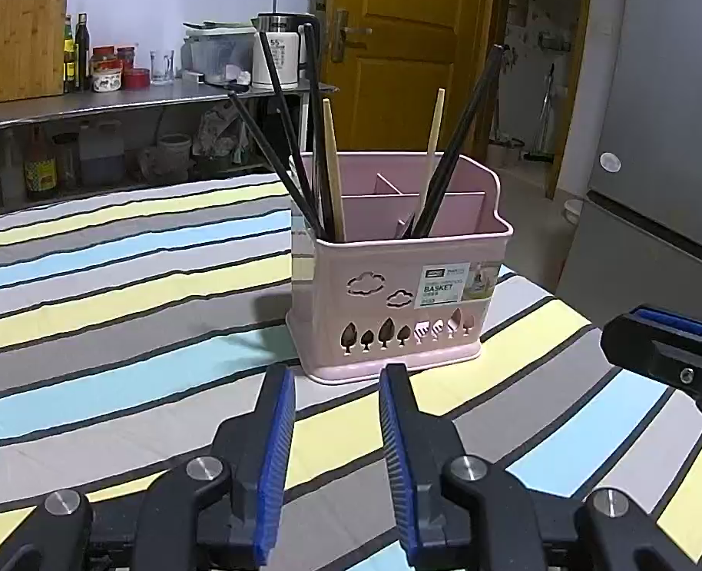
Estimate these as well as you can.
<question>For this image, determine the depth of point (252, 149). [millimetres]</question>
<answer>About 1734 mm from the camera.</answer>
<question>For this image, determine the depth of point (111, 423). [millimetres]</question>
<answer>About 270 mm from the camera.</answer>
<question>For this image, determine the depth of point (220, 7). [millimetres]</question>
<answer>About 1465 mm from the camera.</answer>
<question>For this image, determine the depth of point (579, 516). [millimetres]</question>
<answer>About 66 mm from the camera.</answer>
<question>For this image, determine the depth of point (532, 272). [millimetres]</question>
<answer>About 2026 mm from the camera.</answer>
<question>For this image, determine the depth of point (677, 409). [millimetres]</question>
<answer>About 318 mm from the camera.</answer>
